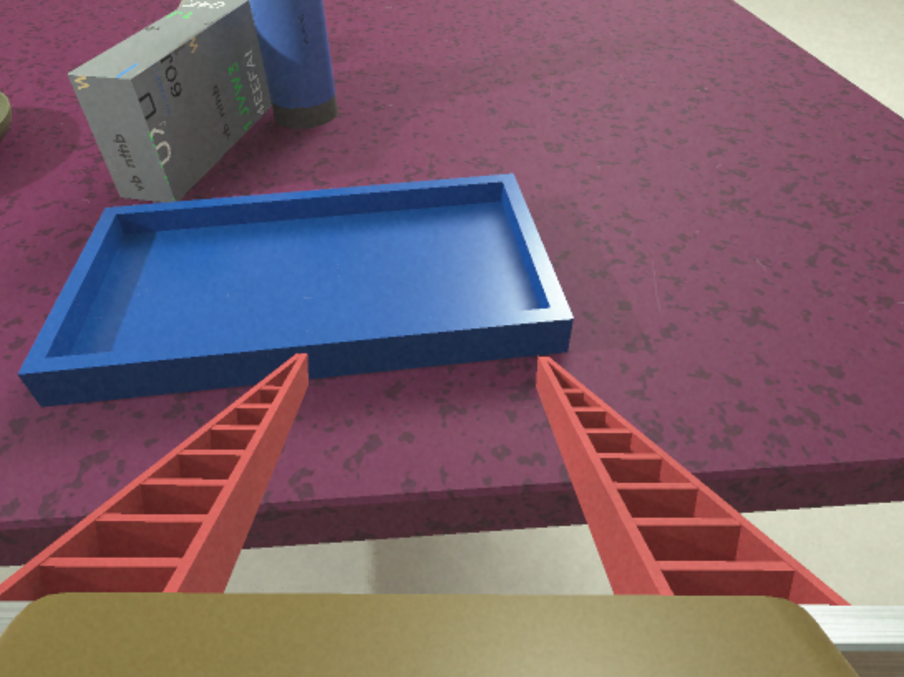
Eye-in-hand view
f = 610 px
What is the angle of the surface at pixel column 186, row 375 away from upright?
0 deg.
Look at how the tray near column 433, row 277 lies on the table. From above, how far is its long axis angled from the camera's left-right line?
8 deg.
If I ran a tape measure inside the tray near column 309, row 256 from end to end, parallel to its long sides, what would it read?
20cm.
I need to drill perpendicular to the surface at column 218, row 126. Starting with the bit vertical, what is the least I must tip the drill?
90 deg.
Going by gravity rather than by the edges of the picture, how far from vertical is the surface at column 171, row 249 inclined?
90 deg.
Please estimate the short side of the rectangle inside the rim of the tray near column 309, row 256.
10cm.
